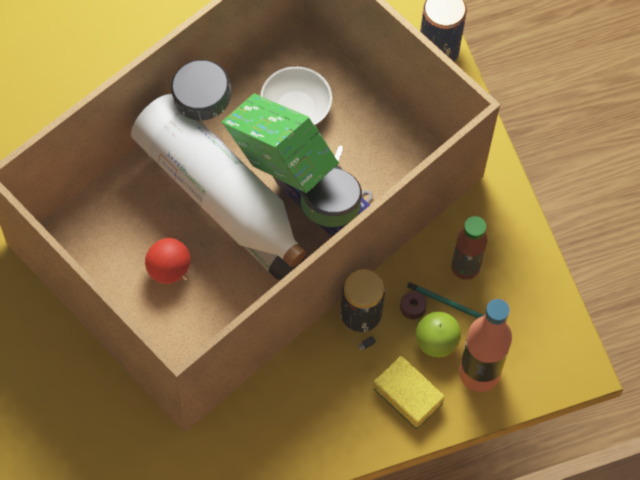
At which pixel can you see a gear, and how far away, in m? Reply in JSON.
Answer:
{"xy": [415, 300], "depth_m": 2.521}

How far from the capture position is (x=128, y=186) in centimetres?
260.3

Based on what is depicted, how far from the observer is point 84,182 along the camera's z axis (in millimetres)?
2587

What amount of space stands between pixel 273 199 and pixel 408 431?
14.92 inches

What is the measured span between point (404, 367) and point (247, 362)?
224mm

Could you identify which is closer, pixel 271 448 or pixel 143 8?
pixel 271 448

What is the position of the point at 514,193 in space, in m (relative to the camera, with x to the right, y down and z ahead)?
(0.293, -0.070, 2.615)

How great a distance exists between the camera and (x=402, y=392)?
2.442 meters

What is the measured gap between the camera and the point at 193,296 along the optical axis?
2528 mm

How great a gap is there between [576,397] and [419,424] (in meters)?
0.232

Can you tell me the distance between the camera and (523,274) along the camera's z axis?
8.393 ft

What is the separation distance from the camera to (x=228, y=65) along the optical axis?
8.735 feet

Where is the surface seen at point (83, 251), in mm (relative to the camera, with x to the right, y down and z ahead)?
(-348, 17, 2555)

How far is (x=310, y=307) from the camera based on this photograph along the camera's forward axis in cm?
245.5

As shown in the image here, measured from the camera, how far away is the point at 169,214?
2584 millimetres

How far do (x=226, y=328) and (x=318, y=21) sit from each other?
0.639 metres

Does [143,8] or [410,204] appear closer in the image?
[410,204]

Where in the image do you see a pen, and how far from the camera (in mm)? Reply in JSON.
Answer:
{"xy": [445, 300], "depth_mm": 2528}

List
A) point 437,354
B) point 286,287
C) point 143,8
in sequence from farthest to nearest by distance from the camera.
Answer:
point 143,8 > point 437,354 > point 286,287
